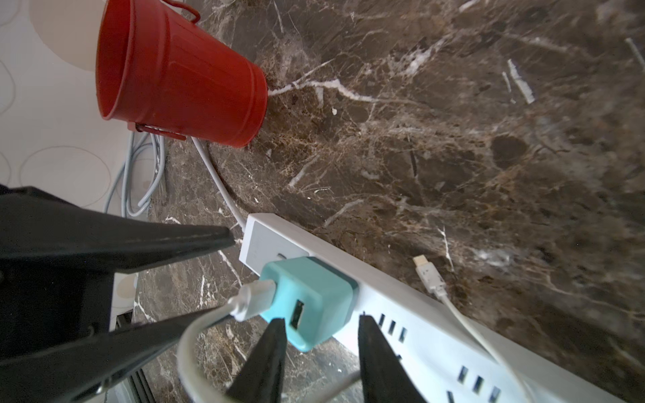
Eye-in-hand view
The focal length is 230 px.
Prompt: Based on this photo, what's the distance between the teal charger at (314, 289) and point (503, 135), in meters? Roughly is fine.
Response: Around 0.13 meters.

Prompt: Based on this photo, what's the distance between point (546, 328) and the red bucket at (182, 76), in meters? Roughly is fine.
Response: Around 0.28 meters.

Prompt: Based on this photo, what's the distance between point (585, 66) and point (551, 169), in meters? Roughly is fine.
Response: Around 0.05 meters.

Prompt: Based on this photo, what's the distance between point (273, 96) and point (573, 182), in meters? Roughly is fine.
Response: Around 0.23 meters.

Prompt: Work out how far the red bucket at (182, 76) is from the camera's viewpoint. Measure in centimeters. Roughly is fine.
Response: The depth is 18 centimeters.

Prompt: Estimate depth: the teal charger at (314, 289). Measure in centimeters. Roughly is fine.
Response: The depth is 11 centimeters.

